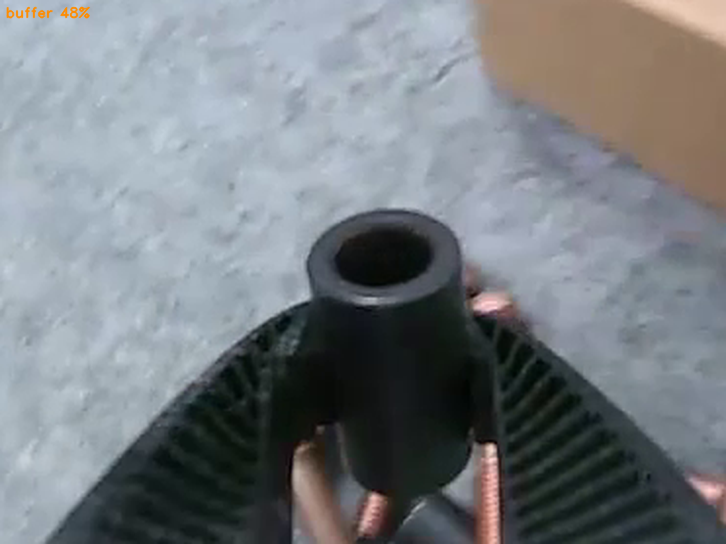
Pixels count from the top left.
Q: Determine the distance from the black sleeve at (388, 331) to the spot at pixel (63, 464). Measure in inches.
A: 6.3in
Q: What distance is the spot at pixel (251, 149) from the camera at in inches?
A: 11.0in
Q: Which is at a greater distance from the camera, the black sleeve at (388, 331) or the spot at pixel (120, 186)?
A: The spot at pixel (120, 186)
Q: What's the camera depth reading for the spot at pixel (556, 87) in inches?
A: 9.6in
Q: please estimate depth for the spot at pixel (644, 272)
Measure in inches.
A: 9.4in
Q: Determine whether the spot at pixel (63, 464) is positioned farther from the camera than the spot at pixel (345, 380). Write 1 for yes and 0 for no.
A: 1
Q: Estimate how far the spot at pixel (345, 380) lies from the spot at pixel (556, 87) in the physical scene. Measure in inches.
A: 5.9in
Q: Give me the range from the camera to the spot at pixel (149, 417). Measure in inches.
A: 9.7in
